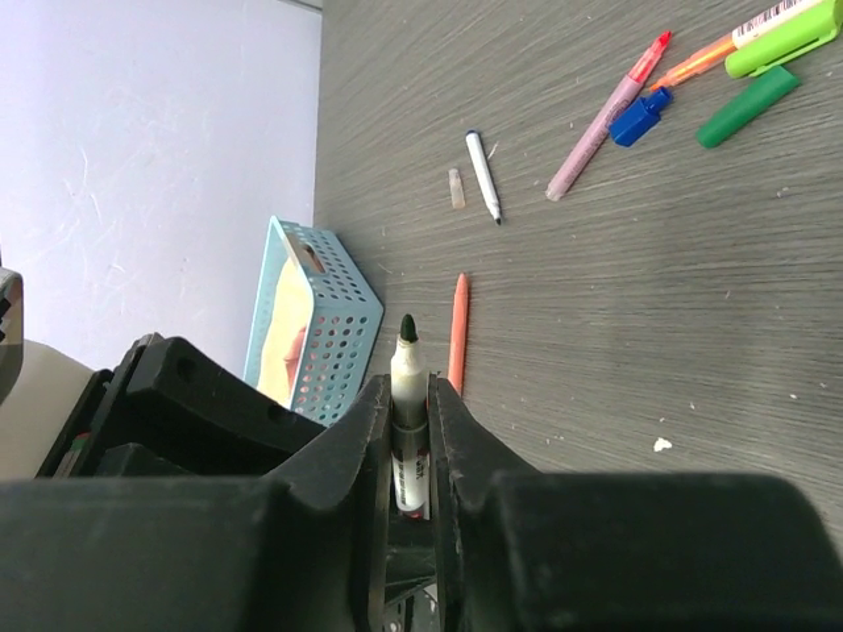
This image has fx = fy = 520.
Prompt: If a grayscale depth render shows close things white and distant things black, which would be whiter, the green cap at (773, 84) or the orange-and-white pen at (461, 296)?
Response: the green cap

Prompt: Someone behind the camera is looking at the lime-green cap at (814, 26). Which way should they turn their head to see the blue cap at (634, 124), left or right?
Response: left

Prompt: To get the blue cap at (634, 124) out of the picture by the longest sideways route, do I slide it left or right?
Response: left

Prompt: If this photo were flipped vertically, top to bottom, would the white-barrelled pen at (472, 137) be on the right or left side of the lime-green cap at (814, 26)?
Response: left

Prompt: If someone wrongly assumed the orange-and-white pen at (461, 296) and the blue cap at (634, 124) were equally far from the camera, would they underestimate or overestimate how big the orange-and-white pen at (461, 296) is compared with the blue cap at (634, 124)?
Response: underestimate

Prompt: To get closer to the white-barrelled pen at (472, 137), which way should the gripper slide sideways in the camera's view, left or right?
Response: right

